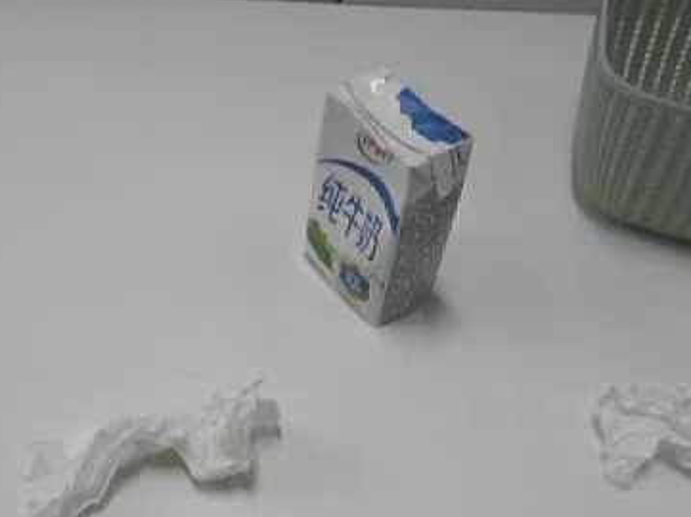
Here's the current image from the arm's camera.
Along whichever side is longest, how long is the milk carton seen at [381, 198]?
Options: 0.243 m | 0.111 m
0.111 m

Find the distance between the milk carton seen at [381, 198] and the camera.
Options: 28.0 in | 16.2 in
16.2 in

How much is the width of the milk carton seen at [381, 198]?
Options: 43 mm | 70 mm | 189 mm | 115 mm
70 mm

